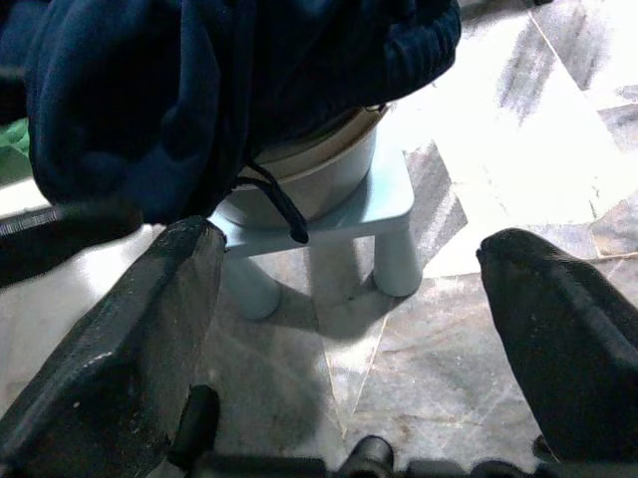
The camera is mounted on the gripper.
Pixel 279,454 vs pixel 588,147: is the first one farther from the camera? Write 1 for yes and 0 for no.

0

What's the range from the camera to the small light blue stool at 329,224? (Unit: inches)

About 19.4 in

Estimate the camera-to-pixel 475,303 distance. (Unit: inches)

About 26.9 in

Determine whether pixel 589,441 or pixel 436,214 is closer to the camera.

Pixel 589,441

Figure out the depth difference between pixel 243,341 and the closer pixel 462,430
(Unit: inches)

About 4.7 in

